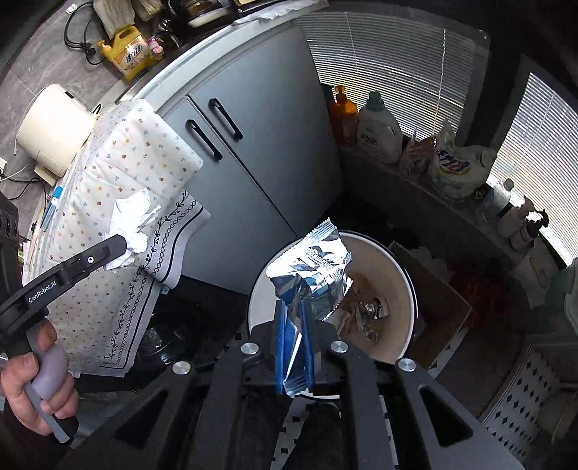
distance from camera to the white round bin near [406, 289] - 25.6 cm
3D distance between the grey two-door cabinet near [260, 156] and the flowered tablecloth near [119, 170] - 35.0 cm
less depth (the grey two-door cabinet near [260, 156] vs point [240, 318]) - the grey two-door cabinet near [260, 156]
point [240, 318] ↔ the white round bin near [406, 289] distance - 88.4 cm
